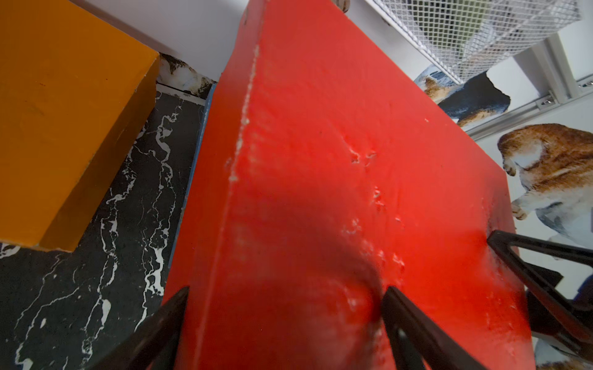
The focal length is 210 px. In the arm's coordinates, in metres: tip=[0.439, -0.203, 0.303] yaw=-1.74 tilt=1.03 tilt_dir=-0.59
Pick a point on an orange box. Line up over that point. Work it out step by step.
Orange box: at (79, 72)
Spot straight below the gripper: (290, 297)
Error right in the image ≈ -0.163 m
Error up in the image ≈ 0.202 m
Image right, in the arm's axes = (cos(yaw), sin(yaw)) = (cos(-1.74), sin(-1.74)) = (-0.168, -0.986)
Image up, in the arm's axes = (-sin(yaw), cos(yaw)) = (0.986, -0.168)
Move = error right × image right + error up × image up = -0.163 × (-0.168, -0.986) + 0.202 × (0.986, -0.168) = (0.227, 0.127) m
New position = tip + move = (0.439, -0.203) + (0.227, 0.127) = (0.666, -0.076) m
Length of the move = √(0.227² + 0.127²) = 0.260 m
Lined up already (within 0.02 m)? 0.260 ≥ 0.02, so no
